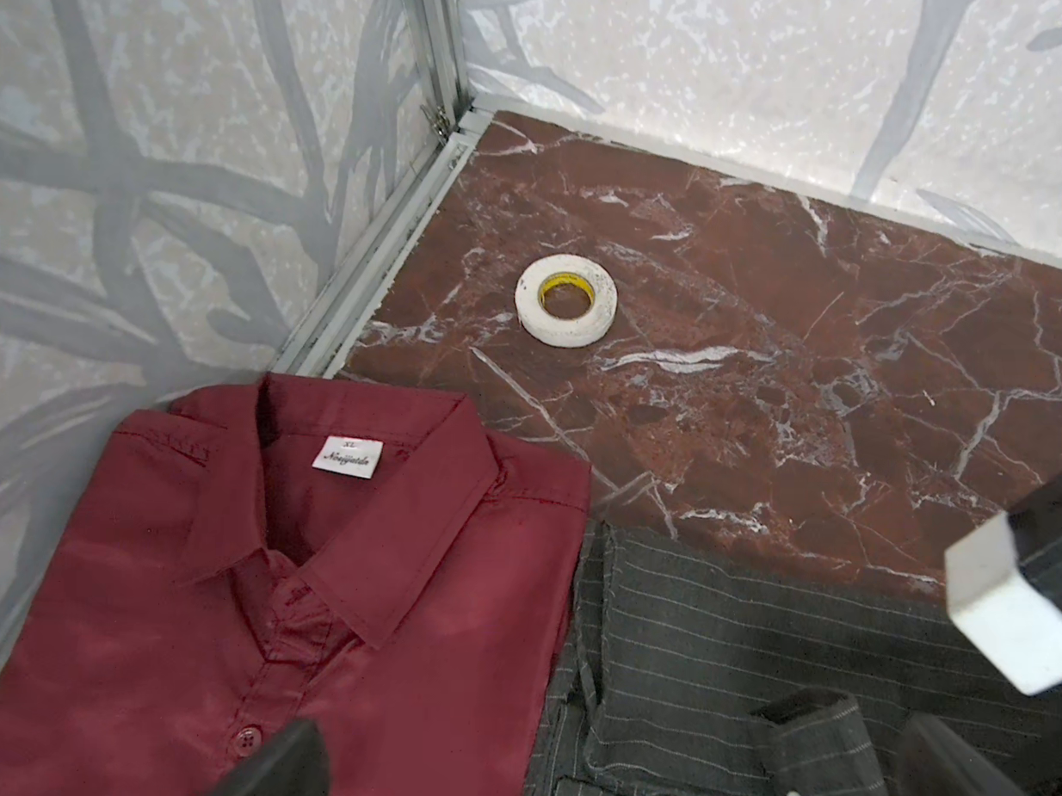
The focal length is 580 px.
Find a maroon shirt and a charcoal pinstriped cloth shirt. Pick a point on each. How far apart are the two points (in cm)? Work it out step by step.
Maroon shirt: at (256, 591), depth: about 30.4 cm
Charcoal pinstriped cloth shirt: at (738, 688), depth: about 31.4 cm
Difference across the image: about 26.0 cm
Depth difference = 31.4 - 30.4 = 1.0 cm
Total distance = sqrt(difference across the image^2 + depth difference^2) = sqrt(26.0^2 + 1.0^2) = 26.0 cm
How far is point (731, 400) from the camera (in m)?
0.403
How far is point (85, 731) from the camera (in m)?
0.269
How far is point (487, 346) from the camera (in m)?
0.409
